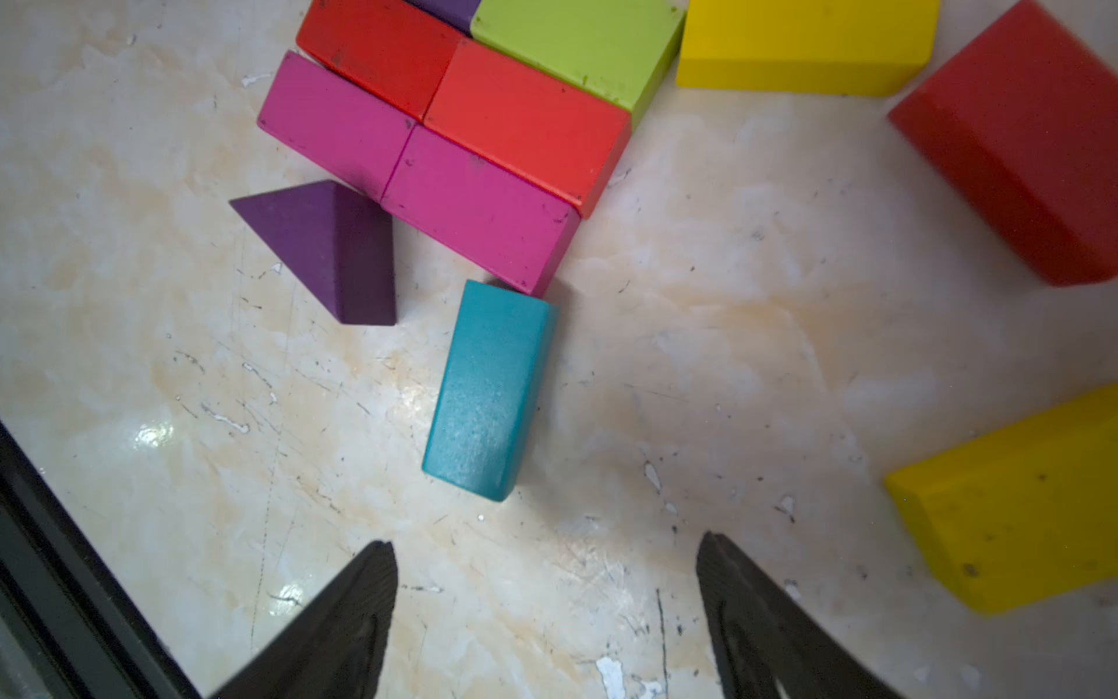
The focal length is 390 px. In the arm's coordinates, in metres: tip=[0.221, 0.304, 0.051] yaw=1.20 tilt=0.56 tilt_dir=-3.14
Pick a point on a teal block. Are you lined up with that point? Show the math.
Teal block: at (506, 324)
Going straight down, the gripper lands at: (572, 503)
Error right in the image ~ -0.019 m
Error up in the image ~ 0.056 m
Image right, in the arm's axes = (cos(yaw), sin(yaw)) = (cos(1.20), sin(1.20)) = (0.362, 0.932)
Image up, in the arm's axes = (-sin(yaw), cos(yaw)) = (-0.932, 0.362)
Move = error right * image right + error up * image up = -0.019 * (0.362, 0.932) + 0.056 * (-0.932, 0.362) = (-0.059, 0.003) m
Goal = tip + move = (0.221, 0.304) + (-0.059, 0.003) = (0.162, 0.307) m
Length of the move = sqrt((-0.059)**2 + 0.003**2) = 0.059 m
Lined up (within 0.02 m)? 0.059 >= 0.02, so no
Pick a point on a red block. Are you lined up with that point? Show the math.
Red block: at (1007, 122)
Going straight down, the gripper lands at: (572, 503)
Error right in the image ~ 0.110 m
Error up in the image ~ 0.101 m
Image right, in the arm's axes = (cos(yaw), sin(yaw)) = (cos(1.20), sin(1.20)) = (0.362, 0.932)
Image up, in the arm's axes = (-sin(yaw), cos(yaw)) = (-0.932, 0.362)
Move = error right * image right + error up * image up = 0.110 * (0.362, 0.932) + 0.101 * (-0.932, 0.362) = (-0.054, 0.139) m
Goal = tip + move = (0.221, 0.304) + (-0.054, 0.139) = (0.167, 0.443) m
Length of the move = sqrt((-0.054)**2 + 0.139**2) = 0.149 m
Lined up (within 0.02 m)? 0.149 >= 0.02, so no
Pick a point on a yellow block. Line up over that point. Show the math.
Yellow block: at (840, 47)
Going straight down, the gripper lands at: (572, 503)
Error right in the image ~ 0.074 m
Error up in the image ~ 0.123 m
Image right, in the arm's axes = (cos(yaw), sin(yaw)) = (cos(1.20), sin(1.20)) = (0.362, 0.932)
Image up, in the arm's axes = (-sin(yaw), cos(yaw)) = (-0.932, 0.362)
Move = error right * image right + error up * image up = 0.074 * (0.362, 0.932) + 0.123 * (-0.932, 0.362) = (-0.088, 0.113) m
Goal = tip + move = (0.221, 0.304) + (-0.088, 0.113) = (0.133, 0.417) m
Length of the move = sqrt((-0.088)**2 + 0.113**2) = 0.143 m
Lined up already (within 0.02 m)? 0.143 >= 0.02, so no
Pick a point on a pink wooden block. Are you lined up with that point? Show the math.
Pink wooden block: at (510, 226)
Going straight down, the gripper lands at: (572, 503)
Error right in the image ~ -0.017 m
Error up in the image ~ 0.085 m
Image right, in the arm's axes = (cos(yaw), sin(yaw)) = (cos(1.20), sin(1.20)) = (0.362, 0.932)
Image up, in the arm's axes = (-sin(yaw), cos(yaw)) = (-0.932, 0.362)
Move = error right * image right + error up * image up = -0.017 * (0.362, 0.932) + 0.085 * (-0.932, 0.362) = (-0.085, 0.015) m
Goal = tip + move = (0.221, 0.304) + (-0.085, 0.015) = (0.136, 0.319) m
Length of the move = sqrt((-0.085)**2 + 0.015**2) = 0.086 m
Lined up (within 0.02 m)? 0.086 >= 0.02, so no
